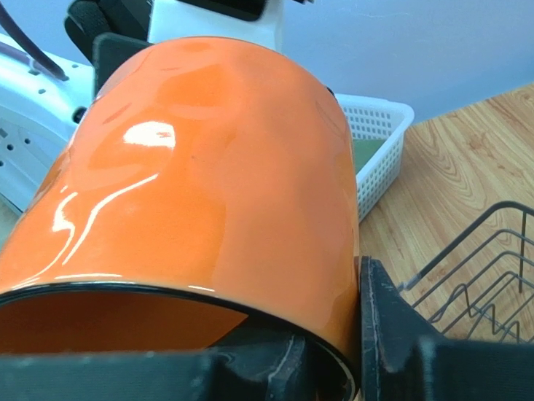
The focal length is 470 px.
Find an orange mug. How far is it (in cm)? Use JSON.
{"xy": [184, 233], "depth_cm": 9.1}
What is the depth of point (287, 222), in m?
0.103
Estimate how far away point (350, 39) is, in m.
0.769
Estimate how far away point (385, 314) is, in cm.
9.7
